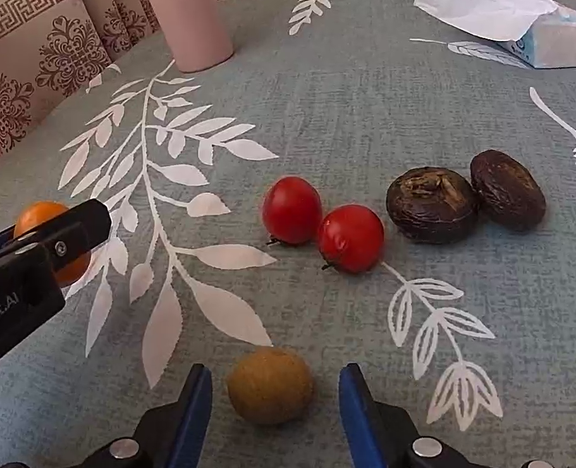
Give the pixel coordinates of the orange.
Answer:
(42, 214)

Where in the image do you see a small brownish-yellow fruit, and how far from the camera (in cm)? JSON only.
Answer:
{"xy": [270, 385], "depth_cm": 11.2}

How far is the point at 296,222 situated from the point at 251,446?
92mm

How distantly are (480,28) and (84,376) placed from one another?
0.358 meters

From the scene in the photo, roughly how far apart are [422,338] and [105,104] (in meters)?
0.364

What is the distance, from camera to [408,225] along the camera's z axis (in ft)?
0.518

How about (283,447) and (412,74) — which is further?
(412,74)

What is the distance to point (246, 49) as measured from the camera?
1.268 feet

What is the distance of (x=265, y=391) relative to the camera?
0.366 ft

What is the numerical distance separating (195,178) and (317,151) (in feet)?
0.247

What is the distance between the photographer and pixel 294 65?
31.2 centimetres

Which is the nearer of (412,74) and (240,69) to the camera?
(412,74)

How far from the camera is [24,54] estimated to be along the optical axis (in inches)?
16.59

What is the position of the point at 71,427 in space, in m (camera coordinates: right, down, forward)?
(-0.091, 0.079, 0.130)

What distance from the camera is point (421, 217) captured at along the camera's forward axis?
0.153 meters

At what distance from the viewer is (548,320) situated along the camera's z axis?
124 mm

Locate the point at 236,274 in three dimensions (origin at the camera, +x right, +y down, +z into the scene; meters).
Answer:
(-0.023, 0.018, 0.173)

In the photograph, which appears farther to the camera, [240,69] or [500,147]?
[240,69]

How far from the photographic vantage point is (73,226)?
0.416ft
